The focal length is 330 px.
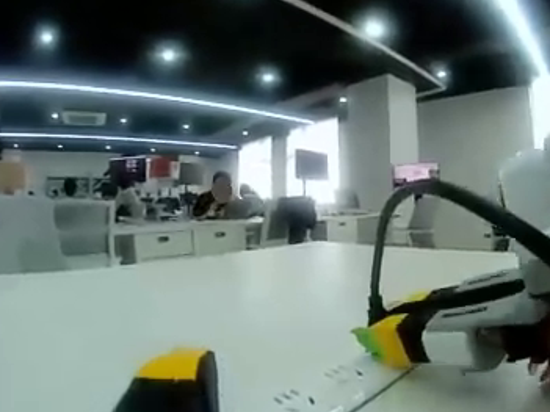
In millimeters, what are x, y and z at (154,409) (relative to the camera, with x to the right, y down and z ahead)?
(-48, 67, 93)

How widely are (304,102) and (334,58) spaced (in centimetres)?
138.4

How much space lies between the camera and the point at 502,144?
382.7cm

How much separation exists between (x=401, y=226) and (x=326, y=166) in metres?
1.23

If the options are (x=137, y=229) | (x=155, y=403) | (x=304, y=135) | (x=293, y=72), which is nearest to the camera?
(x=155, y=403)

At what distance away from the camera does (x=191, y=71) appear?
4531 millimetres

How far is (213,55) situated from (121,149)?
3.79 metres

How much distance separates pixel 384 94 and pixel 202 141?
393.6 centimetres

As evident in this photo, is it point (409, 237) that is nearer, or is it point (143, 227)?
point (143, 227)

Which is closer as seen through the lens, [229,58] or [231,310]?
[231,310]

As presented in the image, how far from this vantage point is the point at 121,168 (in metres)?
4.43

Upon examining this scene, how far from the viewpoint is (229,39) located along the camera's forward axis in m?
3.75

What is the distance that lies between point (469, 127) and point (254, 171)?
13.486ft

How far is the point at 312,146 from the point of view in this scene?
6.48 metres

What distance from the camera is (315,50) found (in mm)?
3992

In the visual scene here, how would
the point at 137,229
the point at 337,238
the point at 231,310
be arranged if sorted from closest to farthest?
1. the point at 231,310
2. the point at 137,229
3. the point at 337,238

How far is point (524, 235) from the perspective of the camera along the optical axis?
7.6 centimetres

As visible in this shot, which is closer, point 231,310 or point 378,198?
point 231,310

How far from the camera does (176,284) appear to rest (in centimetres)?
49.1

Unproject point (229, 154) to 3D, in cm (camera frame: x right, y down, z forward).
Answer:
(-100.9, -107.6, 703.5)

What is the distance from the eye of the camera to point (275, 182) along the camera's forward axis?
257.92 inches

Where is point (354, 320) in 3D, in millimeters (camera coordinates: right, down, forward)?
(73, 113, 304)

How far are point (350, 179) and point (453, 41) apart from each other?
2.33m
